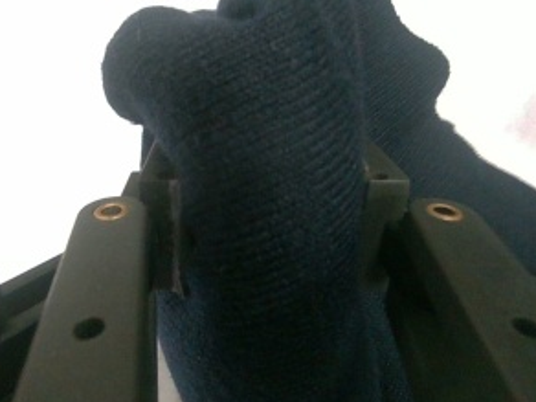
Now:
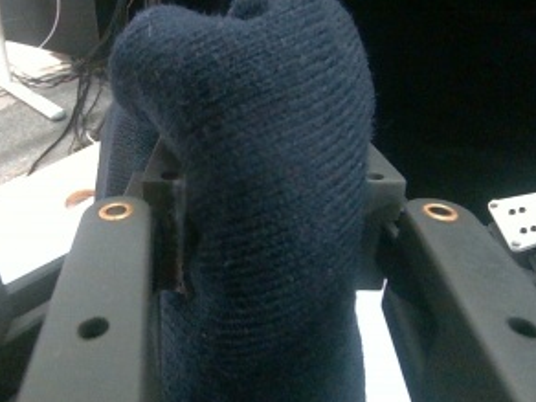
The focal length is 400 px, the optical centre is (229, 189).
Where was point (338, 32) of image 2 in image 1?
moved
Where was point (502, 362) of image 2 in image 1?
on the gripper
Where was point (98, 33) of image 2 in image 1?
out of view
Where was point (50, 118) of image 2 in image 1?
out of view
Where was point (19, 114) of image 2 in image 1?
out of view
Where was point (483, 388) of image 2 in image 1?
on the gripper
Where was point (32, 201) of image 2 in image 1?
out of view
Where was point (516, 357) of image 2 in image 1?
on the gripper
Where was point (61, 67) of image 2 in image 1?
out of view
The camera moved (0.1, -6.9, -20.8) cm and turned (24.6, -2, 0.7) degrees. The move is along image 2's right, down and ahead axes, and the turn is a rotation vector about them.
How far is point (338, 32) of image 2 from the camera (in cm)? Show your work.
In image 1: it moved, so can't triangulate
Depth by eye ≈ 8.0 cm
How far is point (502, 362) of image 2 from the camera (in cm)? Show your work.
In image 1: it moves with the camera, so can't triangulate
Depth by eye ≈ 5.0 cm
